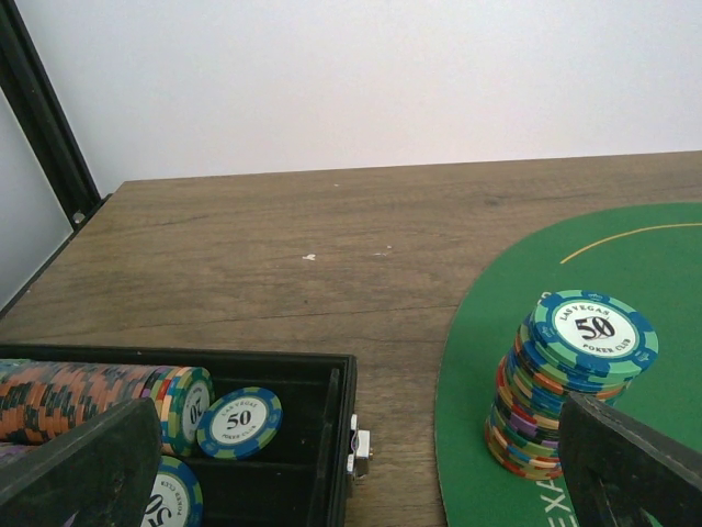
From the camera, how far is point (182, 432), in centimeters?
approximately 18.5 centimeters
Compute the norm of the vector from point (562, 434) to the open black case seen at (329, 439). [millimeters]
approximately 100 millimeters
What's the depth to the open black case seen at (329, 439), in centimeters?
approximately 17.1 centimeters
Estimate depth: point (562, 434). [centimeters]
approximately 9.4 centimeters
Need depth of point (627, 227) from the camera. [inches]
approximately 13.8 inches
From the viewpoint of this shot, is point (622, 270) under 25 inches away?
yes
